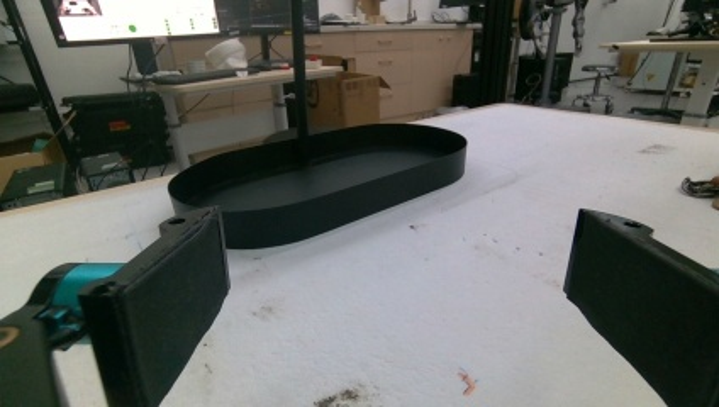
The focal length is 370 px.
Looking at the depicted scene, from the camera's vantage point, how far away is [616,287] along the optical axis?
0.263 feet

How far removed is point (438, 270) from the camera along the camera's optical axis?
23.0 centimetres

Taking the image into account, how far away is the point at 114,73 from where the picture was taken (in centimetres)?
252.8

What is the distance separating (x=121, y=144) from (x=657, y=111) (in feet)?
12.871

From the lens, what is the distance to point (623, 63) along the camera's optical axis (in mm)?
3393

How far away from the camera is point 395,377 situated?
6.27 inches

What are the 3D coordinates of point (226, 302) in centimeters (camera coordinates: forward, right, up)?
(21.1, -7.7, -5.7)

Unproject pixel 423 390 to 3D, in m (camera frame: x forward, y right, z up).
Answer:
(0.153, 0.026, -0.078)

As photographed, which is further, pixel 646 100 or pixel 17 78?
pixel 646 100

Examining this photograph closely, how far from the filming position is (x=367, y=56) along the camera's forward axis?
288.6cm

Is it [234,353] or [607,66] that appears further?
[607,66]

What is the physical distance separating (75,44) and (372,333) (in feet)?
5.410

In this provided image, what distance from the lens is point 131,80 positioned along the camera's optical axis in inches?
60.80

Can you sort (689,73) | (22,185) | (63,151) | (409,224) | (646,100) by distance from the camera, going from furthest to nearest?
(646,100) > (689,73) > (63,151) > (22,185) > (409,224)

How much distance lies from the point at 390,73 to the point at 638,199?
2.955 meters

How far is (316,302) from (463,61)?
12.029ft

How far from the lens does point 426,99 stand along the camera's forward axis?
3368 millimetres
